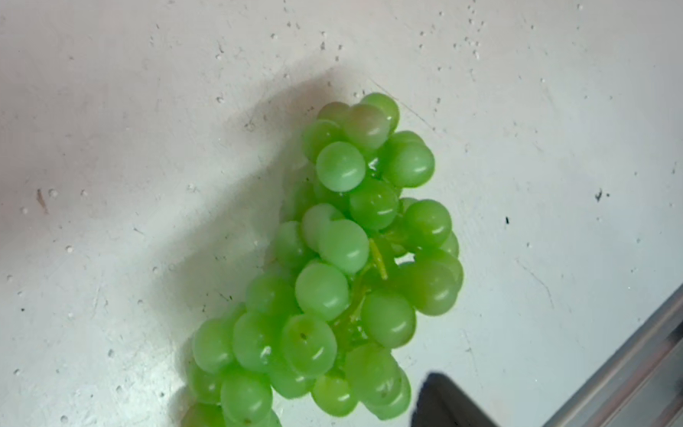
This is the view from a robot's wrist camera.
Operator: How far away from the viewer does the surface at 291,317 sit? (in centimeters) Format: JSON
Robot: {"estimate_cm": 18}
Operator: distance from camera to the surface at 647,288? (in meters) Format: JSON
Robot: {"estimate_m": 0.38}
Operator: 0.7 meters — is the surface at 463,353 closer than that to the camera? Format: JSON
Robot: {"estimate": true}
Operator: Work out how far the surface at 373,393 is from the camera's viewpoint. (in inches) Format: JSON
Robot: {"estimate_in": 8}
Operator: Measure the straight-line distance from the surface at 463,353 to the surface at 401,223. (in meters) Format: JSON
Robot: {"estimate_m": 0.10}
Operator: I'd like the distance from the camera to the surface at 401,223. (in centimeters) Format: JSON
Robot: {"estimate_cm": 23}
